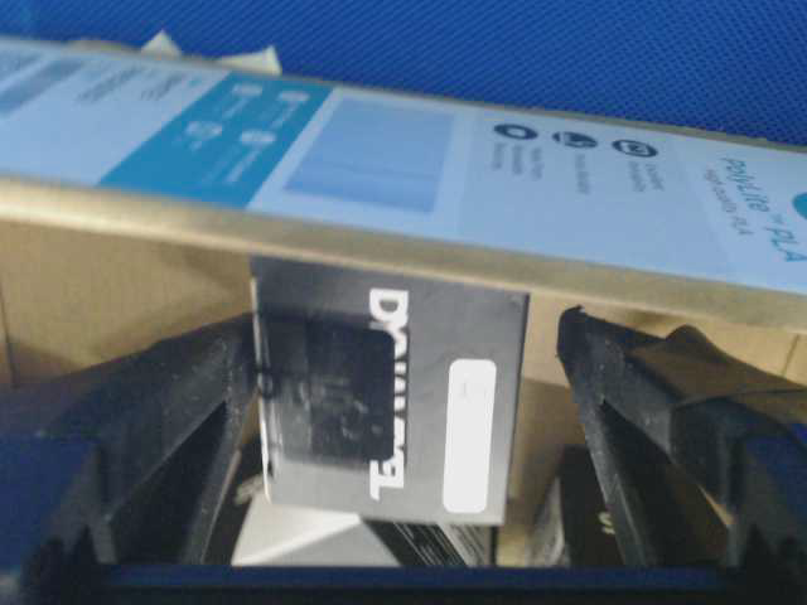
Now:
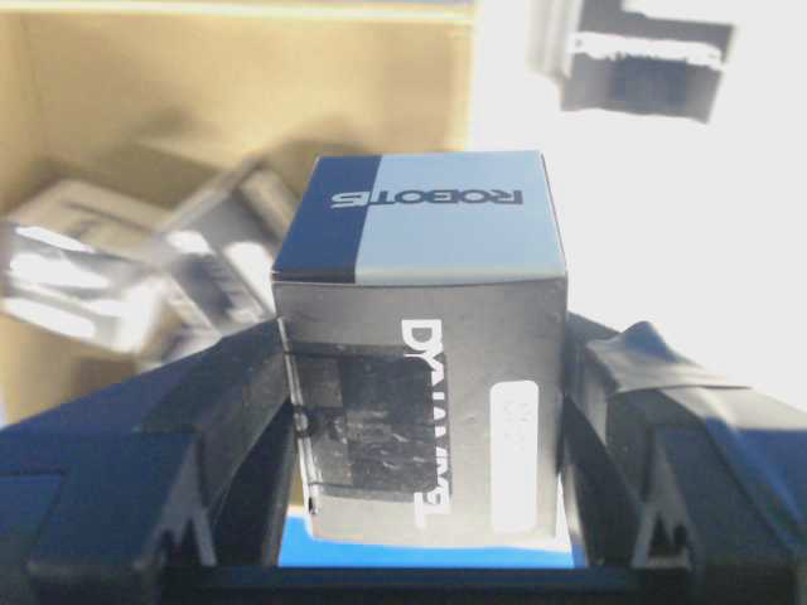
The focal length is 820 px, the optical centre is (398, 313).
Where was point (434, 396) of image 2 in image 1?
moved
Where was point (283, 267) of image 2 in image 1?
moved
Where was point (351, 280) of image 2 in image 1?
moved
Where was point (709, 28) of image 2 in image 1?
out of view
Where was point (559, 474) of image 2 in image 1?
moved
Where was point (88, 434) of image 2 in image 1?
on the gripper
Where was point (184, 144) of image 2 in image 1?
hidden
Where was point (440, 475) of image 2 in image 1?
moved
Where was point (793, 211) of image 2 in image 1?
out of view
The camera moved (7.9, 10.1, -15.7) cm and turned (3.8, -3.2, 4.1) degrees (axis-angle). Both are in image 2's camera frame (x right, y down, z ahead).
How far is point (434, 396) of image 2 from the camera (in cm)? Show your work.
Same point in image 1: it moved, so can't triangulate
Depth by eye ≈ 12.7 cm
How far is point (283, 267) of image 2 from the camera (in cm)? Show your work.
Same point in image 1: it moved, so can't triangulate
Depth by eye ≈ 11.9 cm
